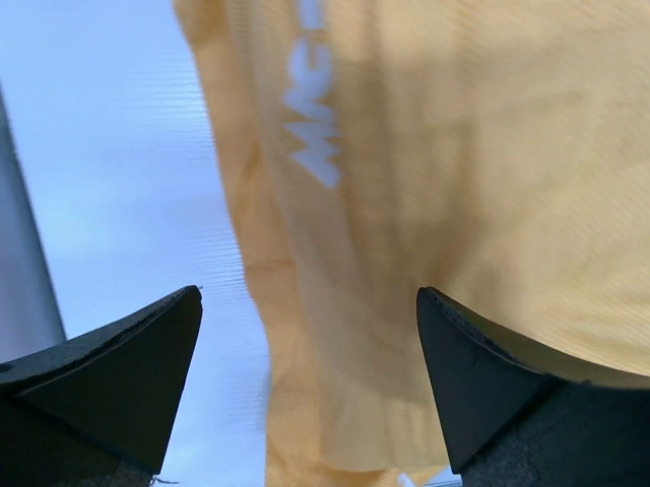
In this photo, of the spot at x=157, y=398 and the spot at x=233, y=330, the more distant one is the spot at x=233, y=330.
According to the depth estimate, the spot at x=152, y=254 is 11.8 in from the camera.
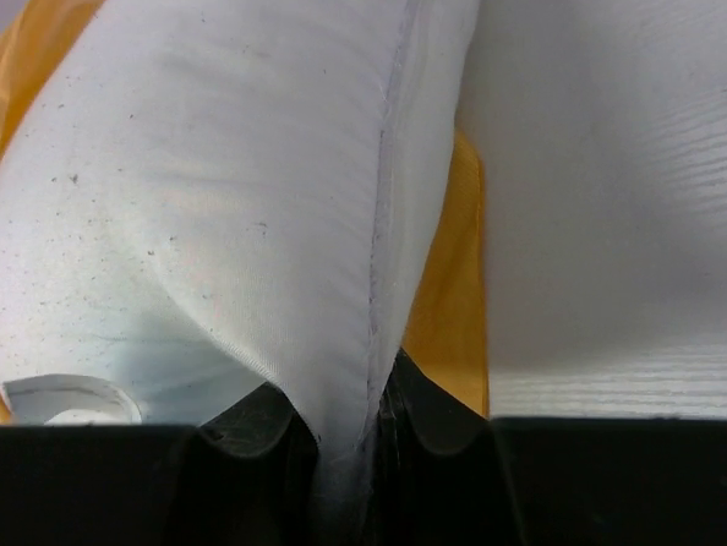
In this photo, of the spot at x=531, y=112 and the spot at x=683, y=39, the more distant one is the spot at x=531, y=112.
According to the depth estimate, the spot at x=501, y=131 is 9.3 in from the camera.
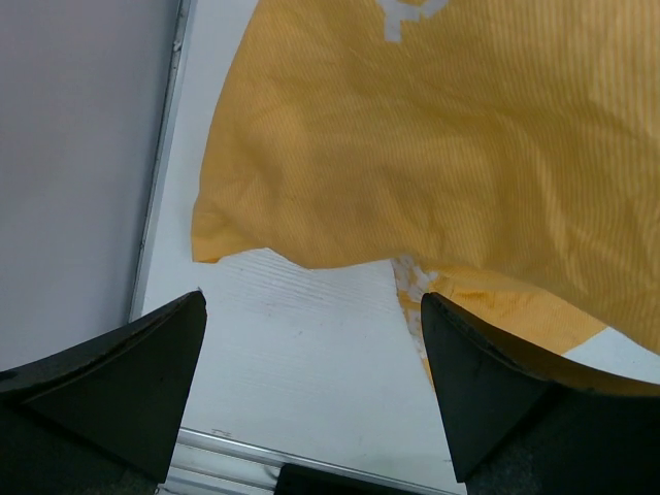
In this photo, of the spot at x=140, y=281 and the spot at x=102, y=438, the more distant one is the spot at x=140, y=281.
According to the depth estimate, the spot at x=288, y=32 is 8.9 in from the camera.
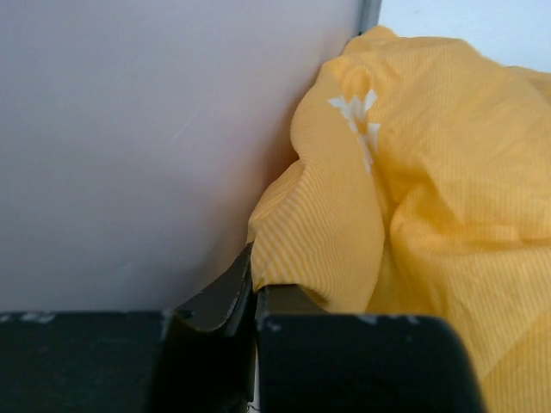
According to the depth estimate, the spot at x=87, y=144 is 4.1 in from the camera.
